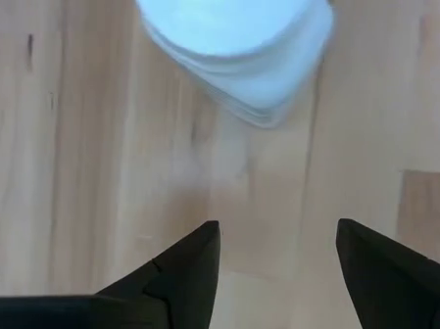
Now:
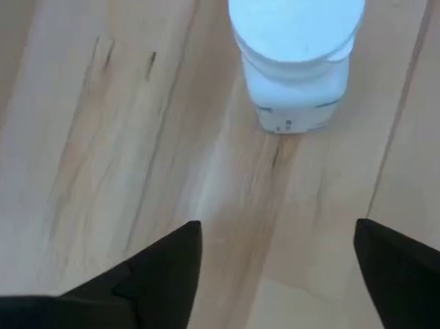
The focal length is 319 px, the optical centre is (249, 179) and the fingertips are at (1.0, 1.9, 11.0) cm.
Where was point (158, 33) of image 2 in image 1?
[30, 13]
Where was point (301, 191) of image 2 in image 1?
[229, 167]
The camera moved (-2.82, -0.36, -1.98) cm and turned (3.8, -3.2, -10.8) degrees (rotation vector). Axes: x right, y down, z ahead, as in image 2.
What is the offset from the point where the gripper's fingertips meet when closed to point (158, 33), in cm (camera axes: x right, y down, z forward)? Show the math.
Match in image 1: (30, 13)
Lens distortion: small
Without the rotation = (30, 13) rotated by (-3.8, 3.2, 10.8) degrees = (92, 10)
Shift in x = 92 - 158 = -66 px
Pixels from centre = 92 - 249 = -157 px
Depth = (focal length * move right - pixels from centre * move ahead) / shift = (319 * (-2.82) - (-157) * (-1.98)) / (-66) = (-899.58 - 310.86) / (-66) = -1210.44 / (-66) = 18.3 cm
Right of the camera = (x - centre x) * depth / focal length = (158 - 249) * 18.3 / 319 = -5.2 cm
Down from the camera = (y - centre y) * depth / focal length = (33 - 179) * 18.3 / 319 = -8.4 cm
Offset = (right, down, depth) - fingertips = (-5.2, -8.4, 18.3) - (1.0, 1.9, 11.0) = (-6.2, -10.3, 7.3) cm
Is that point where the fingertips would close? no
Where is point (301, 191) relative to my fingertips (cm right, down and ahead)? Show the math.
Match in image 1: (229, 167)
Lens distortion: small
Without the rotation = (229, 167) rotated by (-3.8, 3.2, 10.8) degrees = (247, 186)
Shift in x = 247 - 301 = -54 px
Pixels from centre = 247 - 249 = -2 px
Depth = (focal length * move right - pixels from centre * move ahead) / shift = (319 * (-2.82) - (-2) * (-1.98)) / (-54) = (-899.58 - 3.96) / (-54) = -903.54 / (-54) = 16.7 cm
Right of the camera = (x - centre x) * depth / focal length = (301 - 249) * 16.7 / 319 = 2.7 cm
Down from the camera = (y - centre y) * depth / focal length = (191 - 179) * 16.7 / 319 = 0.6 cm
Offset = (right, down, depth) - fingertips = (2.7, 0.6, 16.7) - (1.0, 1.9, 11.0) = (1.7, -1.3, 5.7) cm
Is that point where the fingertips would close? no
